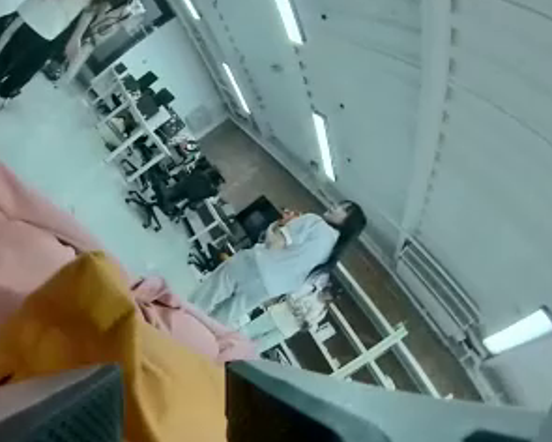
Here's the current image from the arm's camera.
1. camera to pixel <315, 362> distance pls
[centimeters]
386.4 cm
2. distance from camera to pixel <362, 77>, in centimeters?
294.2 cm
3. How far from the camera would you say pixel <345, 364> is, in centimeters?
378.3 cm
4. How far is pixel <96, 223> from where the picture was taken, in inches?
81.4 in
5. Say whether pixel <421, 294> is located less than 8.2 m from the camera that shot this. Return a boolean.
true
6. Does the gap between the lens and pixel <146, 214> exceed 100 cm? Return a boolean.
true
